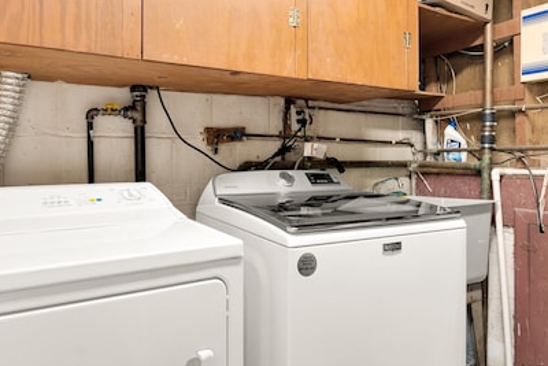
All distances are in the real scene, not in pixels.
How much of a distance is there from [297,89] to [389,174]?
1.08m

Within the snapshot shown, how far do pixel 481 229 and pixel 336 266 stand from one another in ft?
4.24

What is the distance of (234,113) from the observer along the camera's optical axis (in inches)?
78.0

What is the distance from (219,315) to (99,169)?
96 centimetres

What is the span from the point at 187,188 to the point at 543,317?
6.23ft

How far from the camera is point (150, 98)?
1.73m

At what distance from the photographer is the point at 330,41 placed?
159 cm

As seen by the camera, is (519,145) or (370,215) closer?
(370,215)

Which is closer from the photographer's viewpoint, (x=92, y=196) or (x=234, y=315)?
(x=234, y=315)

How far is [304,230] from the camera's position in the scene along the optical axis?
3.97ft

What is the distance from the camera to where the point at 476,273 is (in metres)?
2.18

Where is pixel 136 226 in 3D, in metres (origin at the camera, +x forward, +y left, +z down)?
(1.20, 0.44, 0.14)

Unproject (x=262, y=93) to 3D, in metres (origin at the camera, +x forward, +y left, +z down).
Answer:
(1.97, 0.07, -0.46)

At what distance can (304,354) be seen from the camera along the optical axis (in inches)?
47.5

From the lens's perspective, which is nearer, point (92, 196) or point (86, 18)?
point (86, 18)

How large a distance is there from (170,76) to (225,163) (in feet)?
2.01

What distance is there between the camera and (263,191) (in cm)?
175

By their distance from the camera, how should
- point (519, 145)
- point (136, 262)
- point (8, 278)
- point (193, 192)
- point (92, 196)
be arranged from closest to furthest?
1. point (8, 278)
2. point (136, 262)
3. point (92, 196)
4. point (193, 192)
5. point (519, 145)

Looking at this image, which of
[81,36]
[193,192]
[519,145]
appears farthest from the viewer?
[519,145]

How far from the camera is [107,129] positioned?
1.63 meters

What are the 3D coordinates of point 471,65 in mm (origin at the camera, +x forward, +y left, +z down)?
(2534, -1218, -740)

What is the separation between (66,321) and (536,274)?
7.30 feet

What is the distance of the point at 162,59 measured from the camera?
1.21 meters
